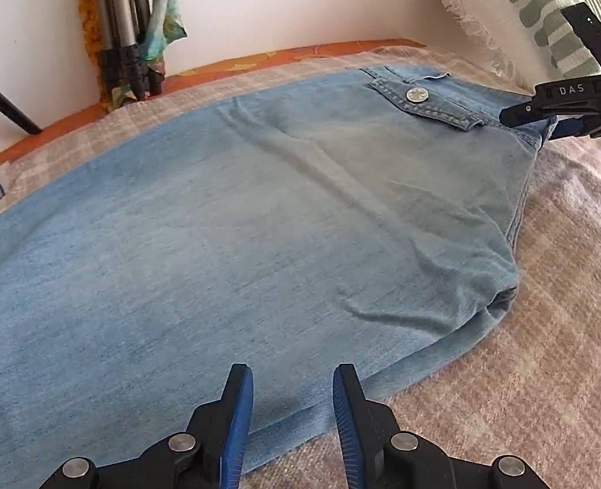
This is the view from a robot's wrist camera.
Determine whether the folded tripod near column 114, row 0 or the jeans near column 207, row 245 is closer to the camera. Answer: the jeans
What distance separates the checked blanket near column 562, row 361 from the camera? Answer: 14.5 cm
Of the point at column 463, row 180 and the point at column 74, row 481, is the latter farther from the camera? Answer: nope
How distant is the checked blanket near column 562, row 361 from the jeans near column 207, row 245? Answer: 20.6 cm
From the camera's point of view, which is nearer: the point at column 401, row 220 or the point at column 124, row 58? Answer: the point at column 401, row 220
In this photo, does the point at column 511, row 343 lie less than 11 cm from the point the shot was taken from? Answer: nope
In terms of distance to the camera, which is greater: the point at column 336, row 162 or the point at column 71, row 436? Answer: the point at column 336, row 162
